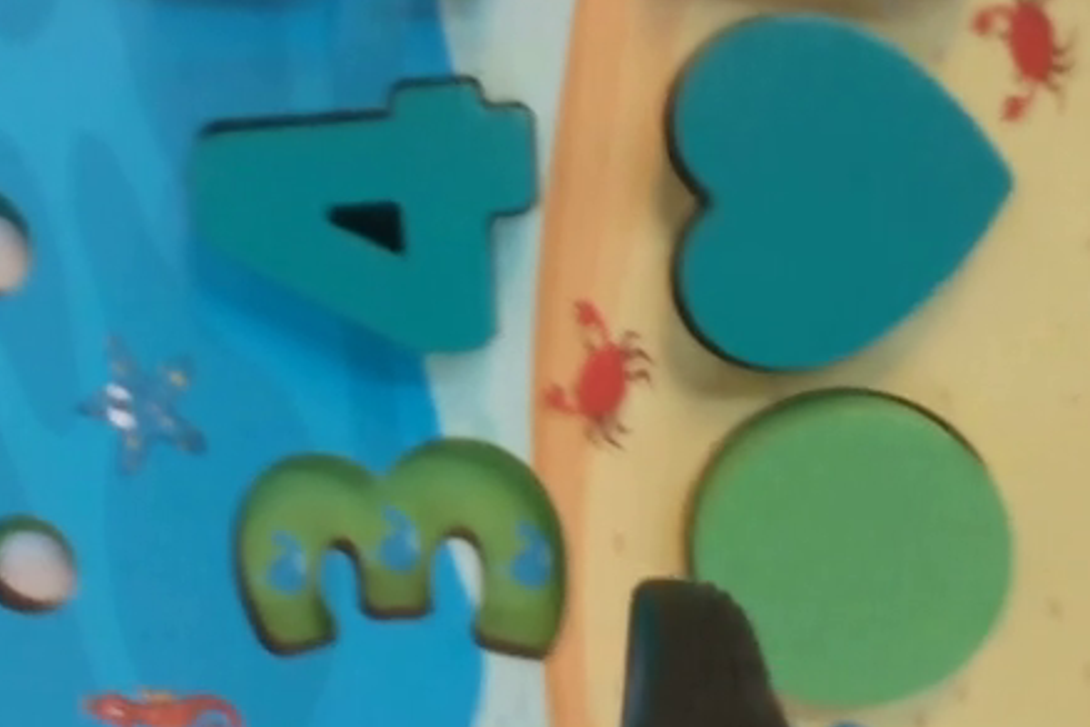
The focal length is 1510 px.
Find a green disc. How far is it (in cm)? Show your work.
Location: (849, 548)
Endpoints: (760, 417), (953, 670)
Size in the image = √((953 − 760)² + (670 − 417)²) = 318 px
True size ≈ 3.5 cm
Distance from the camera = focal length × true size ÷ size in the image = 1510 × 3.5 ÷ 318 = 16.6 cm
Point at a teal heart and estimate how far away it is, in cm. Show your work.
Location: (824, 192)
Endpoints: (680, 307), (919, 68)
Size in the image = √((919 − 680)² + (307 − 68)²) = 338 px
True size ≈ 3.5 cm
Distance from the camera = focal length × true size ÷ size in the image = 1510 × 3.5 ÷ 338 = 15.6 cm
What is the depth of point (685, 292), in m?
0.17
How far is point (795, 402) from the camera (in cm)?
17.0
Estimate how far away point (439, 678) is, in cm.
18.6
